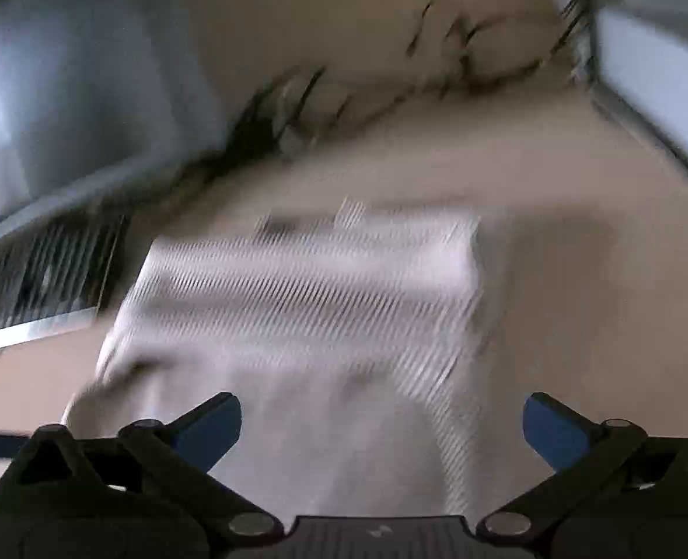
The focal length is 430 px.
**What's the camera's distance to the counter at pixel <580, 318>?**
21.5 centimeters.

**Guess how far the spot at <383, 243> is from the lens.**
30.1 centimeters.

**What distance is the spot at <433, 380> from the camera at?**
20.0 centimeters.

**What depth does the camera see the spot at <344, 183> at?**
40.5 centimeters.

